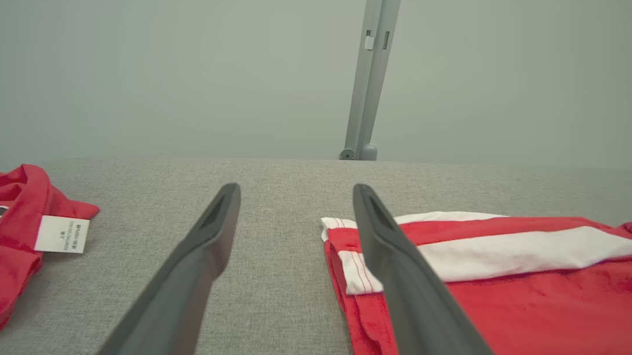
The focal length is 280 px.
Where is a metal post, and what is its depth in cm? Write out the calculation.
Position in the image: (371, 65)
Opposite edges: (356, 66), (385, 71)
Size in pixels = √((385 − 356)² + (71 − 66)²) = 29 px
Real size ≈ 6.7 cm
Depth = focal length × real size / size in pixels = 280 × 6.7 / 29 = 64.7 cm
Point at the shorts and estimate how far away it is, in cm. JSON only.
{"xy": [495, 279], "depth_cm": 19.1}
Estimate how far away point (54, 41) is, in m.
0.54
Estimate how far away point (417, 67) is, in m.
0.61
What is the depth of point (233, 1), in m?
0.52
